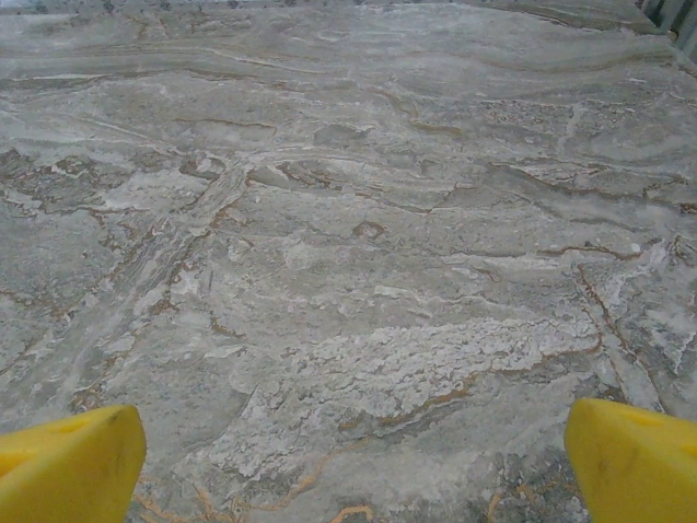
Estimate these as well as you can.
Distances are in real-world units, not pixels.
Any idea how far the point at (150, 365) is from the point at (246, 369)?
~3.8 cm

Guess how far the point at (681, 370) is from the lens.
Somewhere near 15.9 cm.

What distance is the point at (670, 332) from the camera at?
16.9 cm, roughly.

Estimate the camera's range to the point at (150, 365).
The camera is 16.7 cm from the point at (150, 365).

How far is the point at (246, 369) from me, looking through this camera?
Maybe 16.5 cm.

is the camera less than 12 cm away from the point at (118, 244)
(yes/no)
no

